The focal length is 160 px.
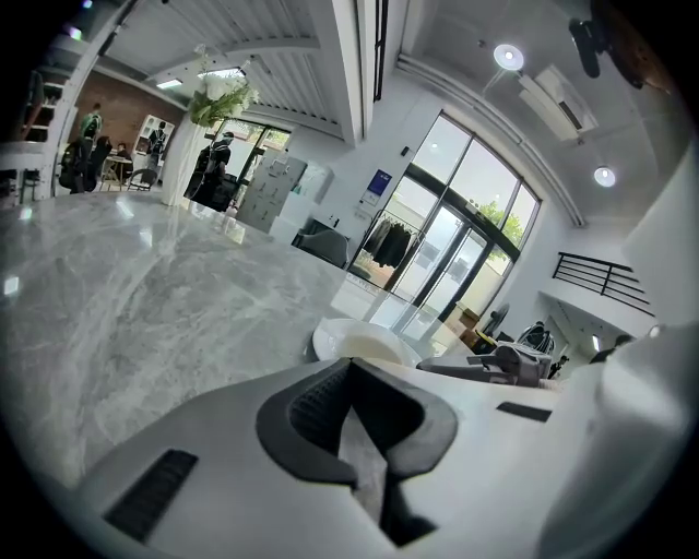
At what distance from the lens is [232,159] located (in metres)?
3.081

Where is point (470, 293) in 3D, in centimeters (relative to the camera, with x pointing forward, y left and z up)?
(358.0, -298.1, -33.7)

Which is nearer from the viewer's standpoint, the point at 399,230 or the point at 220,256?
the point at 220,256

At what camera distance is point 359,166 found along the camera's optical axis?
111.10 inches

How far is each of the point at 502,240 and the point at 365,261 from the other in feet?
11.374

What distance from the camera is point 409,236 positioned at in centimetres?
284.2

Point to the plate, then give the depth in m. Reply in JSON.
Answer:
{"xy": [362, 342], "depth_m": 0.249}

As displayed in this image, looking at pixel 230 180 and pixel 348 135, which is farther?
pixel 230 180

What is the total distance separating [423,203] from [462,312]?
2528 millimetres

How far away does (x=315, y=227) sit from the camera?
2.832m

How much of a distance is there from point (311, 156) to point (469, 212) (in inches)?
139.01

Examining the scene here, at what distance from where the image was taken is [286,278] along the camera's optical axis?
311 mm

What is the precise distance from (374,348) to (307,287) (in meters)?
0.175

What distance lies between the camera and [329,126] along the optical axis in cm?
257.1

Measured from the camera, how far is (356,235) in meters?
3.155

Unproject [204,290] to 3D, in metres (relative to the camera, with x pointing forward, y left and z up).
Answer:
(0.165, 0.178, -0.014)

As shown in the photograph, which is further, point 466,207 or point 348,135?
point 466,207

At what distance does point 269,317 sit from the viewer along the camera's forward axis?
0.196 meters
